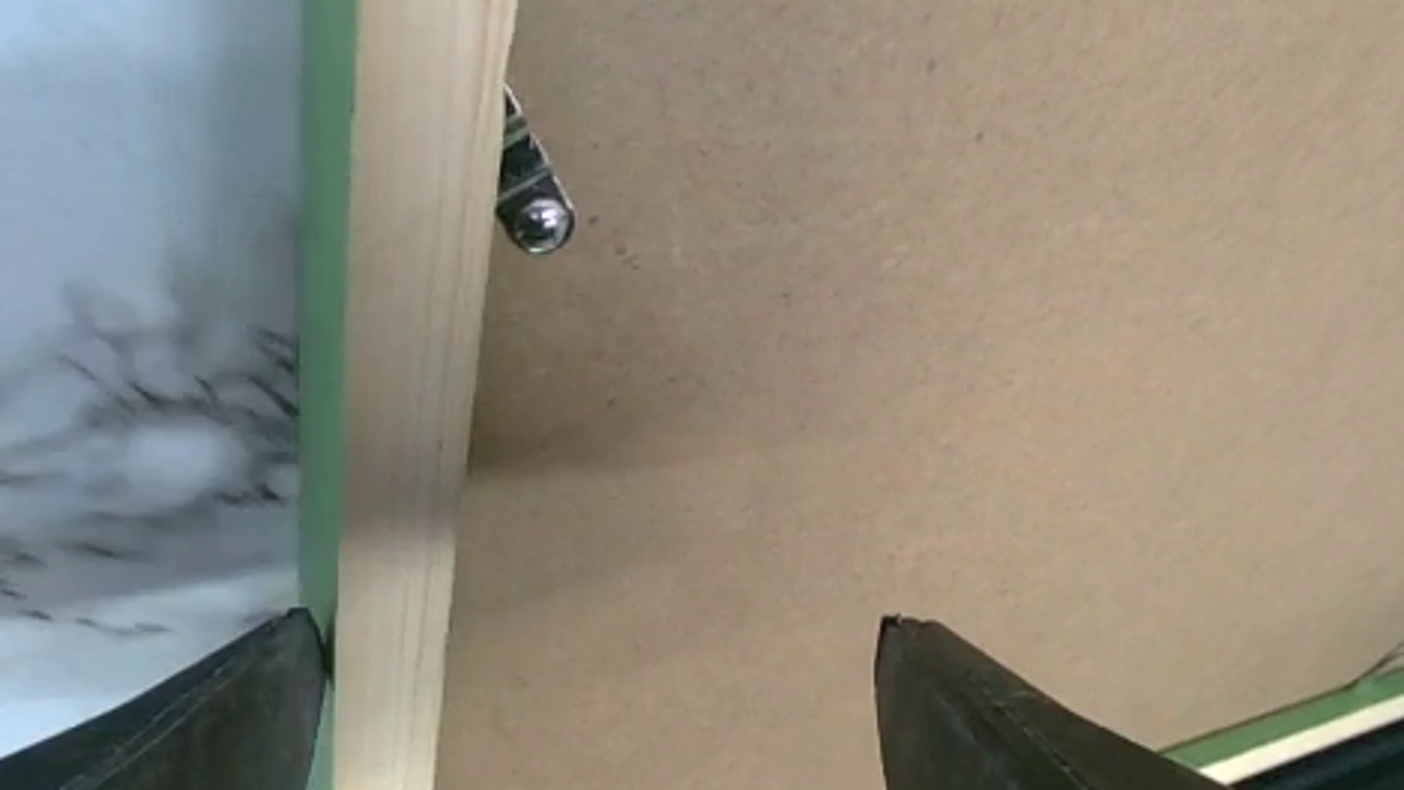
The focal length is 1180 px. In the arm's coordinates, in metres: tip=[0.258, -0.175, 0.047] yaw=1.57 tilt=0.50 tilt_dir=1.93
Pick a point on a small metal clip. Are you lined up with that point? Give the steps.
Small metal clip: at (534, 204)
Where the gripper would land: (516, 509)
Gap right in the image ≈ 0.005 m
Gap up in the image ≈ 0.047 m
Image right, in the arm's axes = (cos(yaw), sin(yaw)) = (cos(1.57), sin(1.57)) = (0.001, 1.000)
Image up, in the arm's axes = (-sin(yaw), cos(yaw)) = (-1.000, 0.001)
Move = gap right × image right + gap up × image up = 0.005 × (0.001, 1.000) + 0.047 × (-1.000, 0.001) = (-0.047, 0.005) m
New position = tip + move = (0.258, -0.175) + (-0.047, 0.005) = (0.211, -0.170) m
Distance to move = √((-0.047)² + 0.005²) = 0.047 m
Lined up (within 0.02 m)? 0.047 ≥ 0.02, so no
